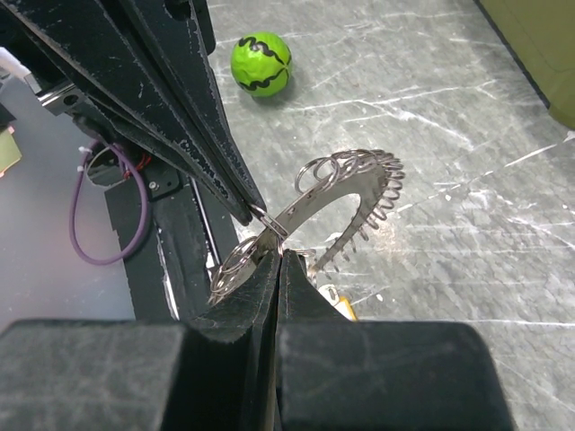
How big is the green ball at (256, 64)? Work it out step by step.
True size: about 7.8 cm
Edges: (231, 64), (291, 64)
Size in pixels = 291 - 231 = 60 px
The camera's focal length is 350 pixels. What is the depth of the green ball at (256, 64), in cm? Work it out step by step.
Depth = focal length * true size / size in pixels = 350 * 7.8 / 60 = 45.5 cm
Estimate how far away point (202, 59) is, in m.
0.112
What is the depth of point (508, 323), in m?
0.364
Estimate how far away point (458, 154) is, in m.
0.428
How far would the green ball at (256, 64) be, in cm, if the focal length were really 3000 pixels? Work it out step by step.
Depth = focal length * true size / size in pixels = 3000 * 7.8 / 60 = 390.0 cm
